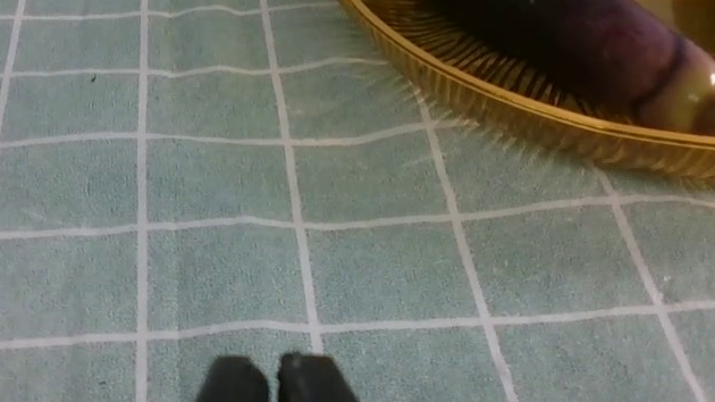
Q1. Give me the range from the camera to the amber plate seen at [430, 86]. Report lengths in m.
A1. 0.335

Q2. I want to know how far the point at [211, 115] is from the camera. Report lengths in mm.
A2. 341

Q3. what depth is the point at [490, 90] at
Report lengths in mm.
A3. 300

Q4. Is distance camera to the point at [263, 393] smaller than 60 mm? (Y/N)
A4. N

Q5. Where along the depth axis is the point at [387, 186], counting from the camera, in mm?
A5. 321

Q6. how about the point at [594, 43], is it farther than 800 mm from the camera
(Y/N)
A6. N

